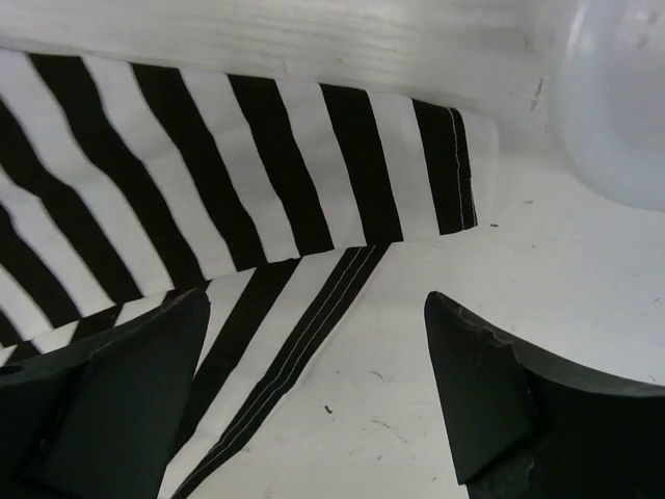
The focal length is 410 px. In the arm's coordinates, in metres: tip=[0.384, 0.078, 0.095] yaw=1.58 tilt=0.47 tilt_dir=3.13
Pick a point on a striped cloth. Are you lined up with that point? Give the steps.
Striped cloth: at (156, 182)
Where the gripper would land: (320, 228)
Gap right in the picture ≈ -0.085 m
Gap up in the picture ≈ 0.025 m
Picture right, in the arm's axes = (cos(yaw), sin(yaw)) = (cos(1.58), sin(1.58)) = (-0.009, 1.000)
Picture up, in the arm's axes = (-sin(yaw), cos(yaw)) = (-1.000, -0.009)
Move = gap right × picture right + gap up × picture up = -0.085 × (-0.009, 1.000) + 0.025 × (-1.000, -0.009) = (-0.024, -0.085) m
Goal = tip + move = (0.384, 0.078) + (-0.024, -0.085) = (0.360, -0.007) m
Distance to move = √((-0.024)² + (-0.085)²) = 0.088 m
Lined up (within 0.02 m)? 0.088 ≥ 0.02, so no
